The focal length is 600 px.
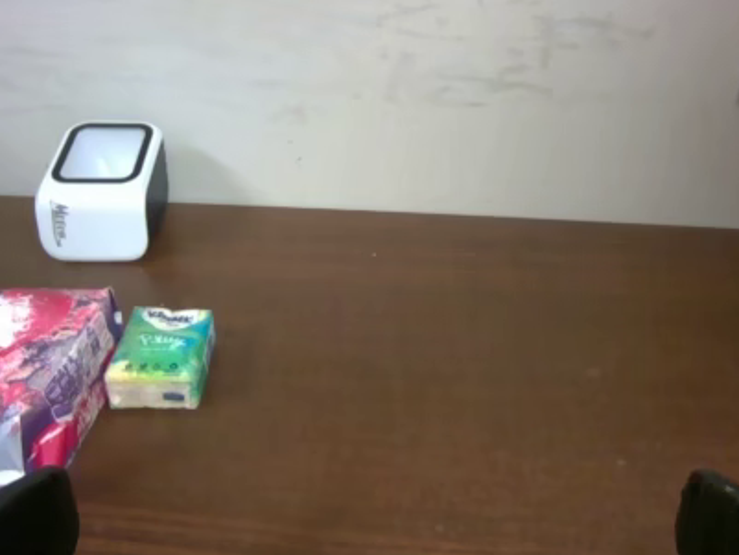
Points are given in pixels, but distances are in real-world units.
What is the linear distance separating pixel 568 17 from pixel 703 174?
22.0cm

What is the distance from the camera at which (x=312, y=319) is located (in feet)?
1.478

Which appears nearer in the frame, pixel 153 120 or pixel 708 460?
pixel 708 460

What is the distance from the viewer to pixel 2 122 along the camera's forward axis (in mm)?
607

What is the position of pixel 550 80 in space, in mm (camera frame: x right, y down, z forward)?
(173, -189, 573)

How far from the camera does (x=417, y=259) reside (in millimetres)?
545

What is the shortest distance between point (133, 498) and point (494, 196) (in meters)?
0.461

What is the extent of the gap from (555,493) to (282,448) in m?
0.149

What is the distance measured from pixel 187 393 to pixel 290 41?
1.187ft

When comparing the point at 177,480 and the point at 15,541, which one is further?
the point at 177,480

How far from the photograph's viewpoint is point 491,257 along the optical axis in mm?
555

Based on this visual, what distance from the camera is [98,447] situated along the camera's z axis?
12.95 inches

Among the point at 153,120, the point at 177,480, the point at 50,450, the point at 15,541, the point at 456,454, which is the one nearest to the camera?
the point at 15,541

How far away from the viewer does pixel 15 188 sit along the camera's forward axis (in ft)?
2.104

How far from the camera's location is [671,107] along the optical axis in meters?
0.583

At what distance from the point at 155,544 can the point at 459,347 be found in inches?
9.23

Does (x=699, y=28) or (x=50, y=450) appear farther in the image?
(x=699, y=28)

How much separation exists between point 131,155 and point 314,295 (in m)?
0.213

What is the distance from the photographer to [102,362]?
1.107ft

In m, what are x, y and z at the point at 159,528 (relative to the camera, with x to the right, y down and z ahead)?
(-0.101, 0.120, 0.285)

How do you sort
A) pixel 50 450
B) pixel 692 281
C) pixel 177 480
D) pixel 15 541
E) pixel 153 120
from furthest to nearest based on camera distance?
1. pixel 153 120
2. pixel 692 281
3. pixel 177 480
4. pixel 50 450
5. pixel 15 541

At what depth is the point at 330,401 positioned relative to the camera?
37.1cm

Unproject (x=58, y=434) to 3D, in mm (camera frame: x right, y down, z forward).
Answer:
(-153, 77, 291)
